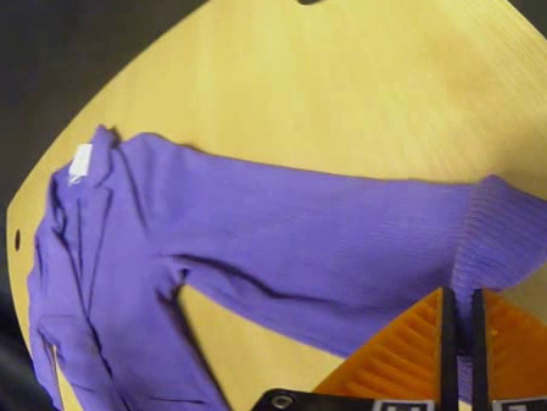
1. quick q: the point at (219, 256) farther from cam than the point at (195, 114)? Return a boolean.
False
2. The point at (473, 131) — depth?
Approximately 223 mm.
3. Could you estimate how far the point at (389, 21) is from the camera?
Approximately 294 mm.
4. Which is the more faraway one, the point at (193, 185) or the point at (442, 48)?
The point at (193, 185).
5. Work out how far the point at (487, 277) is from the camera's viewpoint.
Approximately 142 mm.
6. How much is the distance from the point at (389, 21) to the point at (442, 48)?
Approximately 69 mm.
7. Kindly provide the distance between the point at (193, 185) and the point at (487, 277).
Approximately 282 mm.
